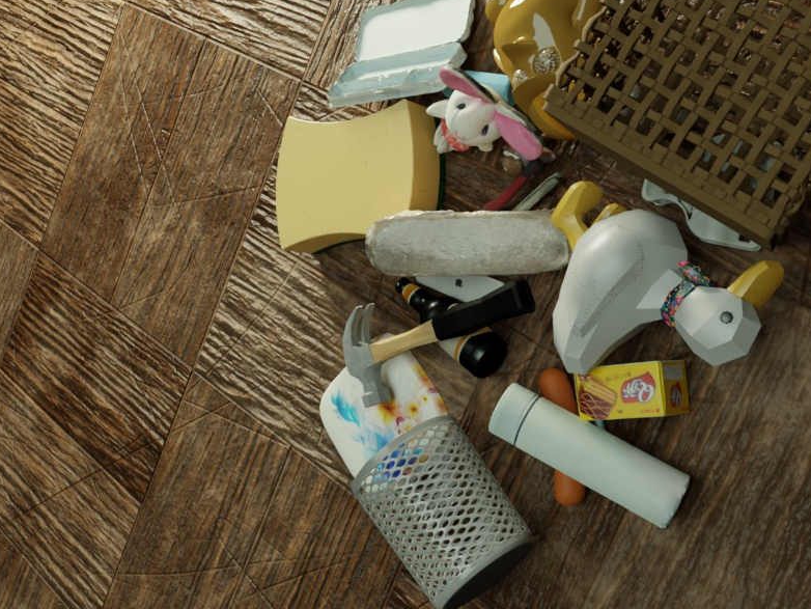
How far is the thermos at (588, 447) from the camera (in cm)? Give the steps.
Opposite edges: (495, 405), (680, 505)
True span across the line of sight ≈ 23.9 cm
Span in the image = √((680 − 495)² + (505 − 405)²) = 210 px
Focal length ≈ 950 px
Depth = focal length × true span ÷ span in the image = 950 × 23.9 ÷ 210 = 108.1 cm
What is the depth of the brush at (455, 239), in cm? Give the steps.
Opposite edges: (365, 243), (569, 243)
True span across the line of sight ≈ 25.6 cm
Span in the image = 569 − 365 = 204 px
Depth = focal length × true span ÷ span in the image = 950 × 25.6 ÷ 204 = 119.2 cm
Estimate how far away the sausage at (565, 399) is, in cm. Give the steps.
Opposite edges: (553, 367), (573, 505)
True span across the line of sight ≈ 16.8 cm
Span in the image = √((573 − 553)² + (505 − 367)²) = 139 px
Depth = focal length × true span ÷ span in the image = 950 × 16.8 ÷ 139 = 114.8 cm
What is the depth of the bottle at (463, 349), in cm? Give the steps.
Opposite edges: (398, 279), (499, 368)
True span across the line of sight ≈ 17.7 cm
Span in the image = √((499 − 398)² + (368 − 279)²) = 135 px
Depth = focal length × true span ÷ span in the image = 950 × 17.7 ÷ 135 = 124.6 cm
